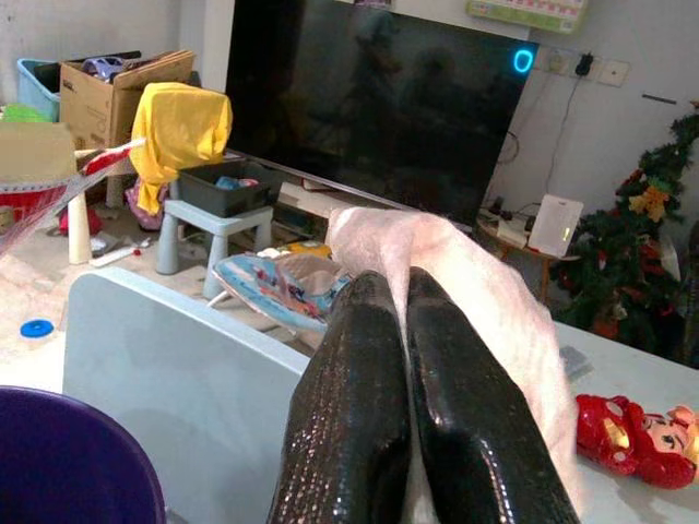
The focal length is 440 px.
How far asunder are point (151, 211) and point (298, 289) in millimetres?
603

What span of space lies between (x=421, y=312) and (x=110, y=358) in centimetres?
42.8

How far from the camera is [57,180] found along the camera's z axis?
0.766 ft

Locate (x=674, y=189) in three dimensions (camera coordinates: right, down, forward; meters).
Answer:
(1.045, -0.224, 1.396)

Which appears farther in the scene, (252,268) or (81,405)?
(252,268)

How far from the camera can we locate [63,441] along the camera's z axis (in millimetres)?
334

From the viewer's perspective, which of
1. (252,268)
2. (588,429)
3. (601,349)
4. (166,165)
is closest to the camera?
(588,429)

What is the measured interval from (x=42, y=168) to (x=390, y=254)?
21.7cm

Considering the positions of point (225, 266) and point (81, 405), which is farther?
point (225, 266)

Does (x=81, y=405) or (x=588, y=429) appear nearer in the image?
(x=81, y=405)

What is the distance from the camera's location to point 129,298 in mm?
397

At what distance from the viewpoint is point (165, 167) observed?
1437 millimetres

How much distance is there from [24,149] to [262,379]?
221 mm

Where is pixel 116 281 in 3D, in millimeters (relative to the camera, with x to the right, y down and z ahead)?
(-210, 20, 403)

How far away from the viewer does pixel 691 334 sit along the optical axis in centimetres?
100.9

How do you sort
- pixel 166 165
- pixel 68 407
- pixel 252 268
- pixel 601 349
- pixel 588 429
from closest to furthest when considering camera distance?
1. pixel 68 407
2. pixel 588 429
3. pixel 601 349
4. pixel 252 268
5. pixel 166 165

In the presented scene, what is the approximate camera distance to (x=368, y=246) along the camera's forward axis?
0.103 metres

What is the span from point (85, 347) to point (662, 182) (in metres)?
1.628

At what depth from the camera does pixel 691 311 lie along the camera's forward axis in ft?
3.348

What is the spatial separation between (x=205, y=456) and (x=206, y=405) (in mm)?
53

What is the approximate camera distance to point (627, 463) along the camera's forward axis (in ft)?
1.690

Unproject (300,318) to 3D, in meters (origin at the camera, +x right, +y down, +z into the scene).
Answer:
(-0.097, 0.124, 0.929)

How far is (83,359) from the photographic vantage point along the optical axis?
43.5cm
